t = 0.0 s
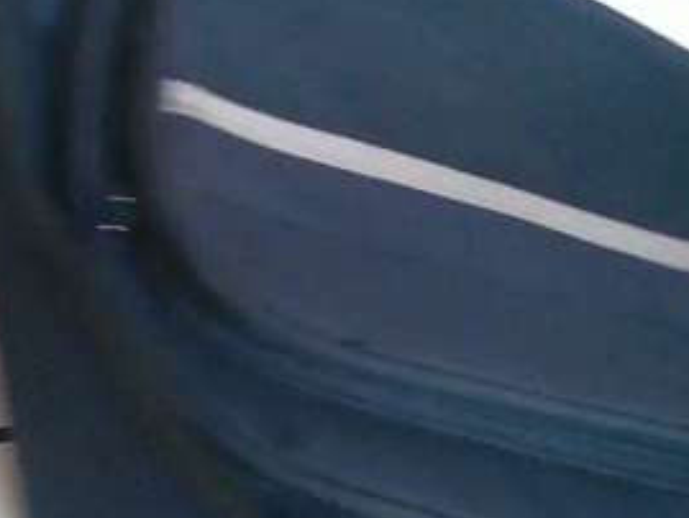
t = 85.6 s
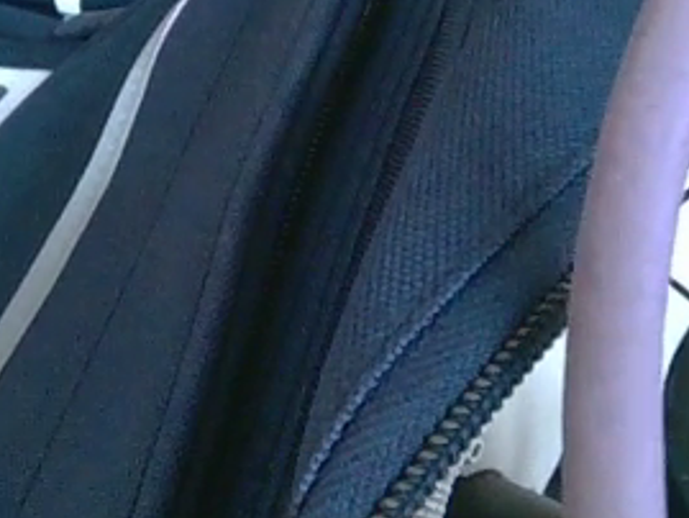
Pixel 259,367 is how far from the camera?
13.4 cm
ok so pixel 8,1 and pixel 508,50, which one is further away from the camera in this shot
pixel 8,1
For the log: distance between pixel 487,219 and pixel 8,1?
32.6 cm
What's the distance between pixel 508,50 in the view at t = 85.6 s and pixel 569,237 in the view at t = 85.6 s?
2.8 cm
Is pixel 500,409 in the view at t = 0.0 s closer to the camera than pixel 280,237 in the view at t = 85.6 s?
no
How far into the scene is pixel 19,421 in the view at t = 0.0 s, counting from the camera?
21.4 cm
